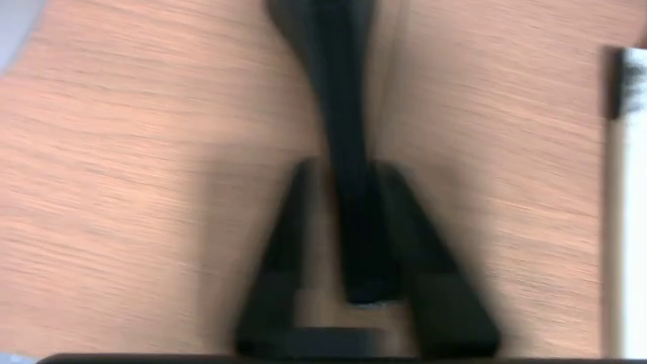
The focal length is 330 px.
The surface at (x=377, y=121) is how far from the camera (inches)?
The camera is 5.7 in from the surface at (x=377, y=121).
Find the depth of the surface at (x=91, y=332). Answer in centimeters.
I'd estimate 12.7 cm.
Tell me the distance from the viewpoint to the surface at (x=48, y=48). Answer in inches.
Its depth is about 5.6 in.
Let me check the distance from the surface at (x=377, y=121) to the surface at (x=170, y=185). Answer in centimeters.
About 9.3 cm.
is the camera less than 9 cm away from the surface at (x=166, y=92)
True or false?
False
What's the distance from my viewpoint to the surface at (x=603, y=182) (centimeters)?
Its depth is about 14.3 cm.
